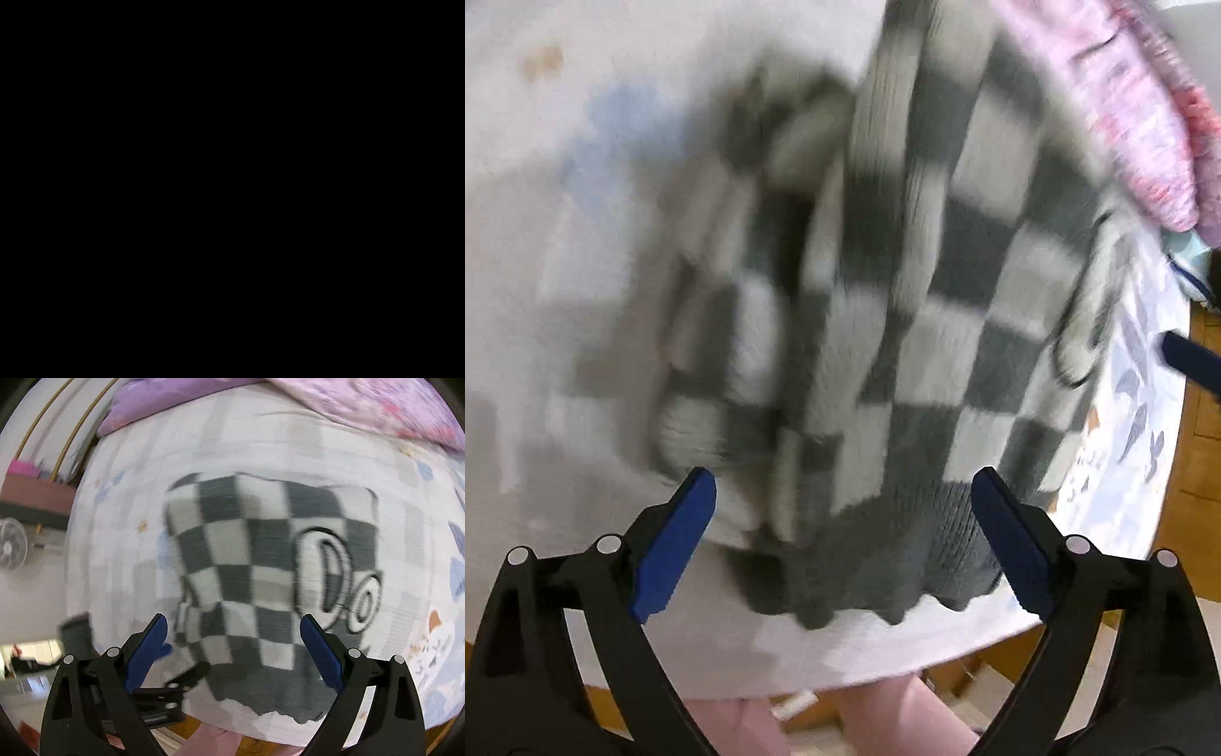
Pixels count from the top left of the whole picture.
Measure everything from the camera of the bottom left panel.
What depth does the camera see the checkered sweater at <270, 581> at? 297 millimeters.
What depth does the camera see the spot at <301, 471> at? 285 millimeters.
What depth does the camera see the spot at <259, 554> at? 306 millimeters.
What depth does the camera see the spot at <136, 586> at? 422 millimeters.
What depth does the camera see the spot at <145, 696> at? 144 millimeters.
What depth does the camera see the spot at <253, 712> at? 301 millimeters.
